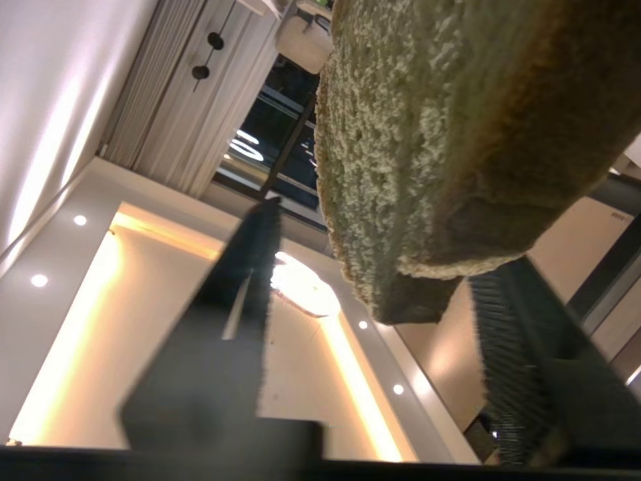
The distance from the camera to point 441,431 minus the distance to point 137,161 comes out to -0.80 m.
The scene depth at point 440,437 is 3.31 m.
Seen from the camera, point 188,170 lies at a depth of 4.19 m.
